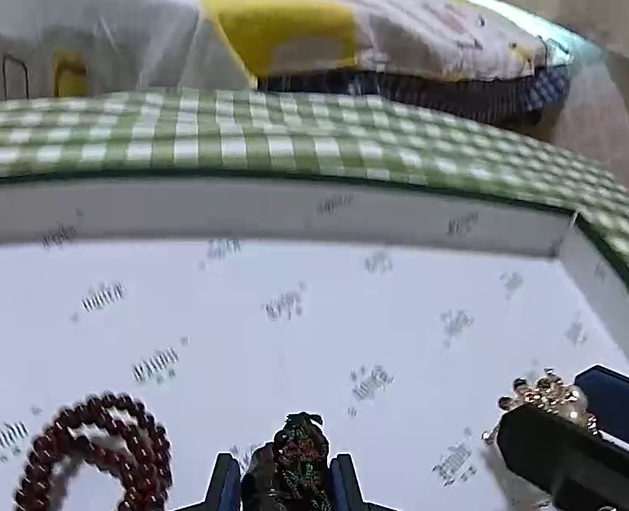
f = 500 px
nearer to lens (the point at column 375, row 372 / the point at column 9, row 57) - The point at column 375, row 372
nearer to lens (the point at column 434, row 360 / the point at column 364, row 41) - The point at column 434, row 360
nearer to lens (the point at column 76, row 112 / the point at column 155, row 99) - The point at column 76, row 112
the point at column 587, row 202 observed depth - 14.6 in
